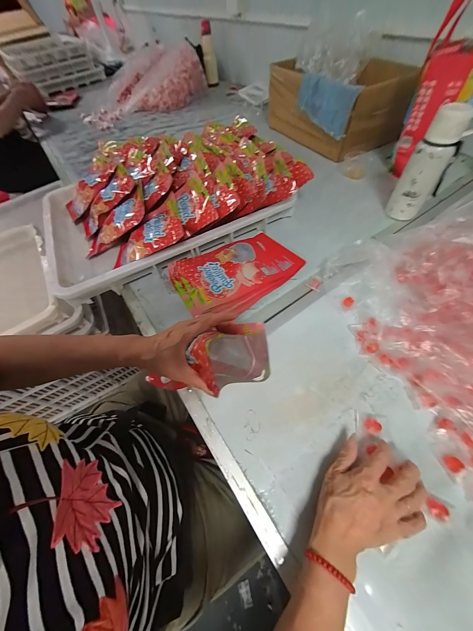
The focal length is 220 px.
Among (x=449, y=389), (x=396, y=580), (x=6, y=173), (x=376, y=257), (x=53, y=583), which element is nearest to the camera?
(x=53, y=583)

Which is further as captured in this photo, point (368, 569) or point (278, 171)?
point (278, 171)

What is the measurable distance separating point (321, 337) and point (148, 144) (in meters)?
0.738

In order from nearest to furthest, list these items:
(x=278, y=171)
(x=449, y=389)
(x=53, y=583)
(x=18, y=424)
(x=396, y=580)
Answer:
(x=53, y=583) → (x=18, y=424) → (x=396, y=580) → (x=449, y=389) → (x=278, y=171)

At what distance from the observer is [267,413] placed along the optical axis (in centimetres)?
37.4

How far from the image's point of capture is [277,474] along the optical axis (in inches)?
12.96

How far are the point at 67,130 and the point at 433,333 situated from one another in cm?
164.7

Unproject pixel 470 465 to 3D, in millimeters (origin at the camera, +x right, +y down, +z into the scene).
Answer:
(326, 210, 313)

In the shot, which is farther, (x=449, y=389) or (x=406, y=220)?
(x=406, y=220)

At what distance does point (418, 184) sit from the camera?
0.526 m

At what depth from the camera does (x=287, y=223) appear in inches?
26.02

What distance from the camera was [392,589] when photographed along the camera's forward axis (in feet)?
0.854

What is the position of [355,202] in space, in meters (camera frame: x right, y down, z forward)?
(0.359, -0.341, 0.674)

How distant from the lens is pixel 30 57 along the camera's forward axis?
1.258 m

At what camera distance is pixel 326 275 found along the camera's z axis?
491 millimetres

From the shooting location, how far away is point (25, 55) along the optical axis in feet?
4.119

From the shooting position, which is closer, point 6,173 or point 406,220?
point 406,220

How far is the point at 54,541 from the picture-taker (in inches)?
6.61

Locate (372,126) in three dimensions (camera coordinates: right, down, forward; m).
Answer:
(0.451, -0.627, 0.742)

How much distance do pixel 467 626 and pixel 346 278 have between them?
0.496 metres

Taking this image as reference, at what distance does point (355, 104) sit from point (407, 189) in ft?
1.088

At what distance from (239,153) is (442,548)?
851 millimetres

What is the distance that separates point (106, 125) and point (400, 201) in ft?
4.385
